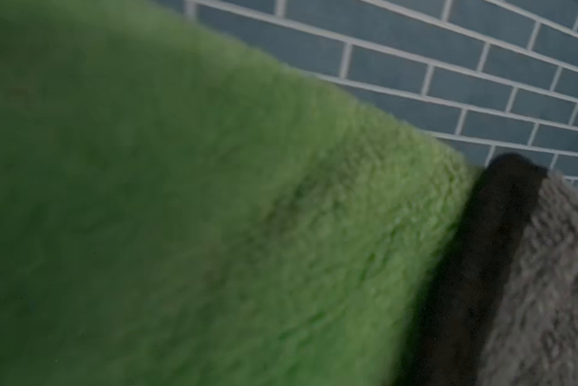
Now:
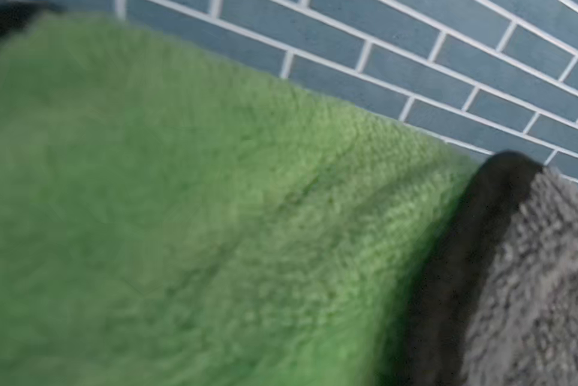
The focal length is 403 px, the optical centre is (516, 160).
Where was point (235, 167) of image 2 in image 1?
moved
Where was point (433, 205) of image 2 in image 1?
moved
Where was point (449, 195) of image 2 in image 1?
on the gripper
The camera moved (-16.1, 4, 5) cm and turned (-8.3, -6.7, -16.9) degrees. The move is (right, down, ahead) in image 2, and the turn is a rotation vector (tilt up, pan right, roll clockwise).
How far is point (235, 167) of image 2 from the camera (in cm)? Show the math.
In image 1: it moved, so can't triangulate
Estimated depth: about 5.8 cm
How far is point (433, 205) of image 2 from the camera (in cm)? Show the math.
In image 1: it moved, so can't triangulate
Estimated depth: about 6.8 cm
